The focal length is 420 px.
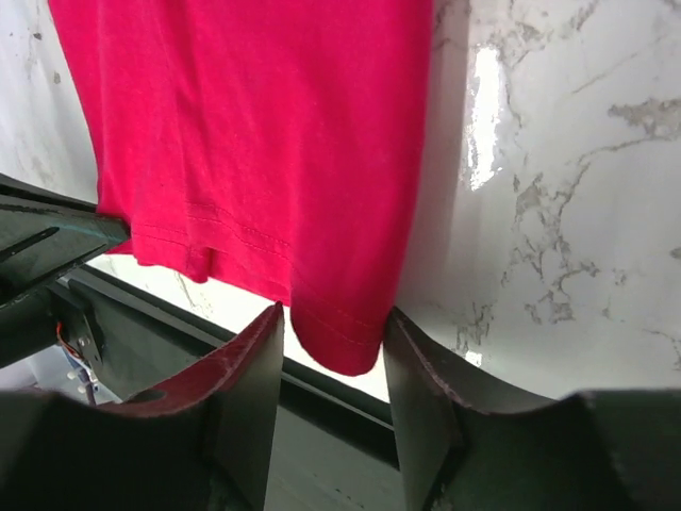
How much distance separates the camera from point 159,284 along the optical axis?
0.883ft

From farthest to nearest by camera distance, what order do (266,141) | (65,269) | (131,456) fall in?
(65,269)
(266,141)
(131,456)

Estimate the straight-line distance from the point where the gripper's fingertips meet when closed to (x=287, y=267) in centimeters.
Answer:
3.1

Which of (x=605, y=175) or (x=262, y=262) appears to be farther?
(x=262, y=262)

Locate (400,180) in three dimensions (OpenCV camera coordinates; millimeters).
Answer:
(18, -22, 120)

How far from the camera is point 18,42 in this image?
26.9 centimetres

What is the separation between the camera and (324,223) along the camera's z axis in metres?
0.137

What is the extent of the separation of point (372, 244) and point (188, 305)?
0.163m

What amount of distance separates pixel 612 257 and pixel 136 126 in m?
0.202

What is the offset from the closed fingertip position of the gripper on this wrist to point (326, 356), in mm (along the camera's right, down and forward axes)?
(-3, 15, 2)

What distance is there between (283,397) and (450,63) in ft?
0.589

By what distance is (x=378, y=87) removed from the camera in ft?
0.369

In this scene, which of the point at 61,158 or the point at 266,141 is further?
the point at 61,158

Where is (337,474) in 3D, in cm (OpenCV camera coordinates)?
(0.0, 11.2, 21.2)

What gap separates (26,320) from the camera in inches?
15.35

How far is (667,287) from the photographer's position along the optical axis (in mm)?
95

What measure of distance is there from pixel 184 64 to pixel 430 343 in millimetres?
139

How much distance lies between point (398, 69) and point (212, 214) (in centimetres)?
11.0

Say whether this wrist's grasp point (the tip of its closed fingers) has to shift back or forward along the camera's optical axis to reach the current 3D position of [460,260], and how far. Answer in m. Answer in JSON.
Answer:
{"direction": "back", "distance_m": 0.023}

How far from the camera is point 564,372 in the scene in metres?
0.118

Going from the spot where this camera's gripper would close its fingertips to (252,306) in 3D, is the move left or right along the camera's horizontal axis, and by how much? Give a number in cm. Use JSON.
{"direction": "left", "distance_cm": 4.1}

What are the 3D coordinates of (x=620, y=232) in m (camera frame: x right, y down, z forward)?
(0.066, -0.006, 0.097)

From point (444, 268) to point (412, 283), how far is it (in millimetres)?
14

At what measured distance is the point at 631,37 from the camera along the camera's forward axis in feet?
0.274

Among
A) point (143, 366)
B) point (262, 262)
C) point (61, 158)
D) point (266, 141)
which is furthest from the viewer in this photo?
point (143, 366)

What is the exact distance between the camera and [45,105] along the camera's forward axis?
0.919 feet

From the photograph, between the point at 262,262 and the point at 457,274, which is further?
the point at 262,262
